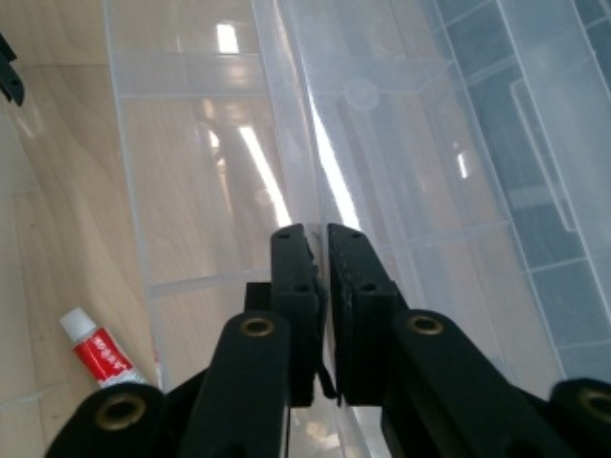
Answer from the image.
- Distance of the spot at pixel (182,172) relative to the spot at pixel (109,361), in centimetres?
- Somewhere around 13.5 cm.
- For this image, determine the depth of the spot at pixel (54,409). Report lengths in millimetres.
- It's 228 mm away.
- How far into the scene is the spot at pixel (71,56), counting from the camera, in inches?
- It's 11.3 in away.
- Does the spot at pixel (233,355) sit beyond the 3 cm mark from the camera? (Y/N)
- Y
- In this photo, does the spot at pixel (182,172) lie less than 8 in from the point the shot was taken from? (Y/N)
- N
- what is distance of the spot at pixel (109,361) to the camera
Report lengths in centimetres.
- The spot at pixel (109,361) sits about 22.9 cm away.
